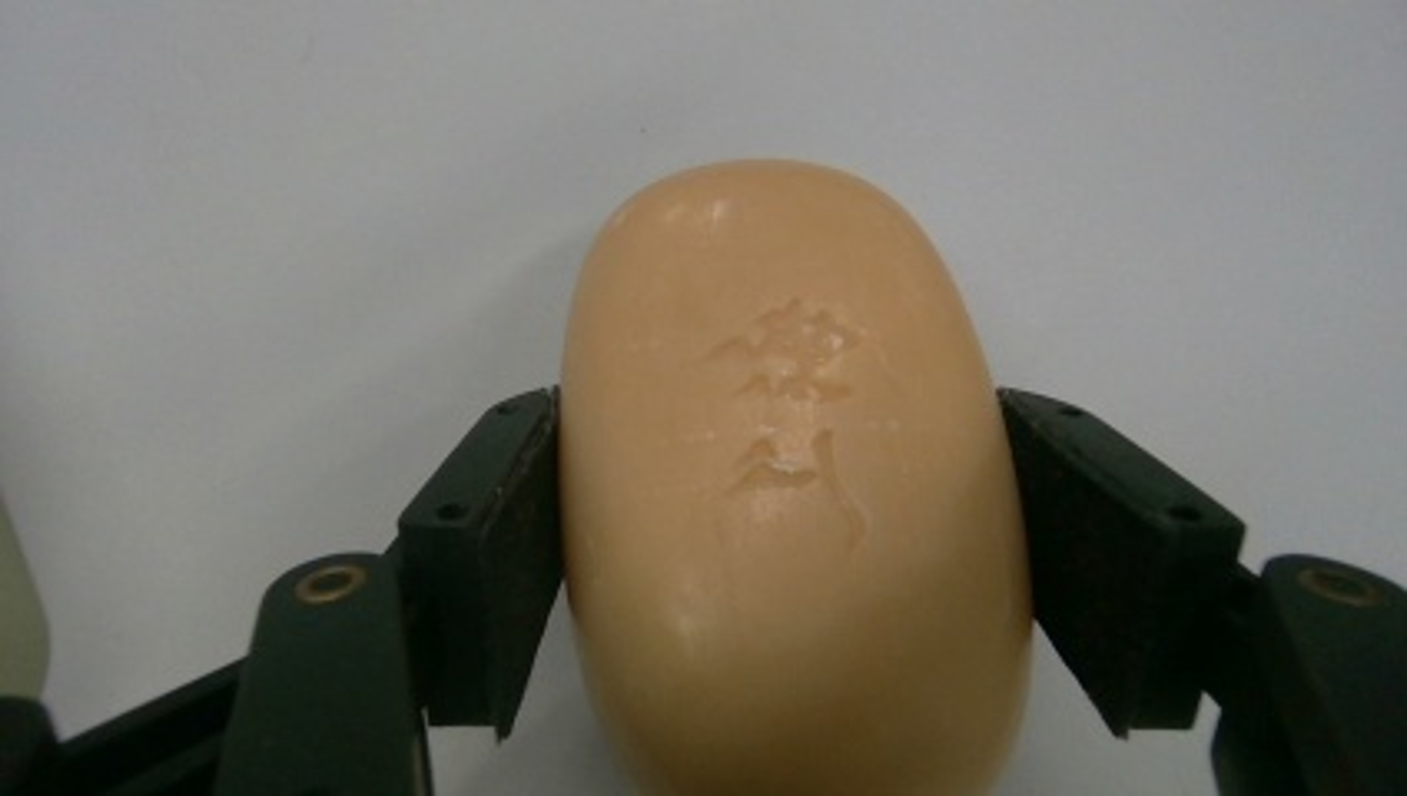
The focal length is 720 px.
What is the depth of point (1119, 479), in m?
0.074
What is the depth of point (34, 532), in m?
0.123
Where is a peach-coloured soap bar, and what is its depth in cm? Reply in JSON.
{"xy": [798, 588], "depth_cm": 7.2}
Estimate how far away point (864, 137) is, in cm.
15.4
